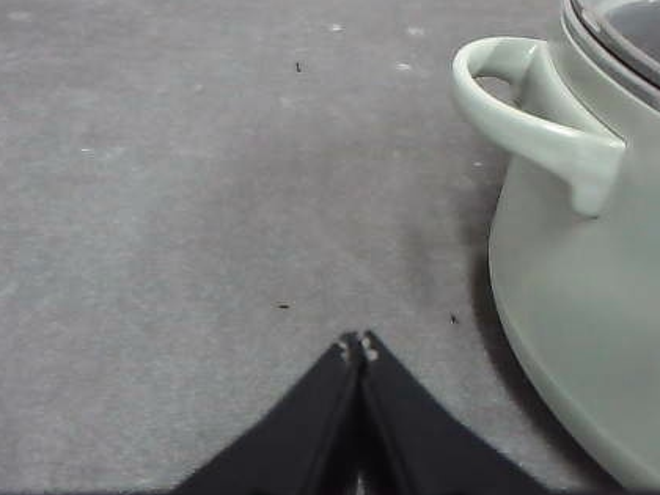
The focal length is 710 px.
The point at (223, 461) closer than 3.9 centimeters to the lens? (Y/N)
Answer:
N
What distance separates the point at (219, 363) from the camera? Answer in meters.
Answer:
It's roughly 0.28 meters from the lens.
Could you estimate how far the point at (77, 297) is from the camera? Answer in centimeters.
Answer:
I'd say 31 centimeters.
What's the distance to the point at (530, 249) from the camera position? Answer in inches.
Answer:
About 9 inches from the camera.
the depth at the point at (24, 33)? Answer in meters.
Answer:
I'd estimate 0.52 meters.
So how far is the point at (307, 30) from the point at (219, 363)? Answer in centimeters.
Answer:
Roughly 35 centimeters in a straight line.
